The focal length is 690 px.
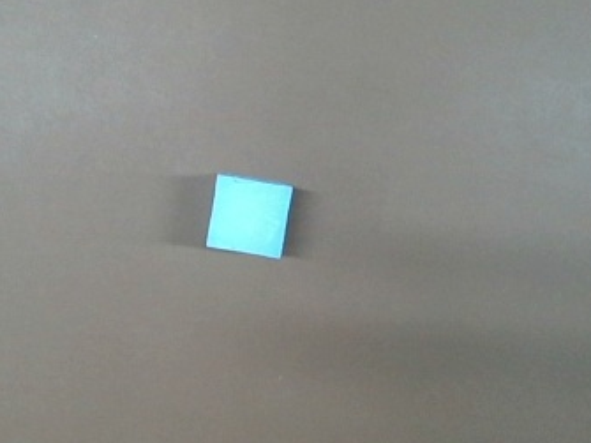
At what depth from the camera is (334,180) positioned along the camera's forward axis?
2.028 feet

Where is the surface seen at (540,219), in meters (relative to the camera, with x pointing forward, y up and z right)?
(0.639, 0.001, 0.214)

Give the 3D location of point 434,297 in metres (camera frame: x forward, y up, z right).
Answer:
(0.636, -0.068, 0.123)

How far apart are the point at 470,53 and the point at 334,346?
0.932 ft

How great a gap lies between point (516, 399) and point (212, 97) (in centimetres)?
38.7

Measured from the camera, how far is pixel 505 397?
0.651m

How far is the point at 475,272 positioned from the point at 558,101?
0.541 feet

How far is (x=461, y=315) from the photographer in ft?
2.101

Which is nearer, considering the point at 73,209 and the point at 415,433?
the point at 73,209

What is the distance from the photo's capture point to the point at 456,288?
2.092 feet

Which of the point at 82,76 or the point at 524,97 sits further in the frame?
the point at 524,97

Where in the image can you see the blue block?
(251, 214)

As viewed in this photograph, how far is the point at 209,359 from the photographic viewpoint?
0.622 m

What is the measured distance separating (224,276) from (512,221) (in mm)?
260

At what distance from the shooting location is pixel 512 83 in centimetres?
62.6

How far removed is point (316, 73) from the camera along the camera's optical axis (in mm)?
608

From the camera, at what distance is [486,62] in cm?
62.1
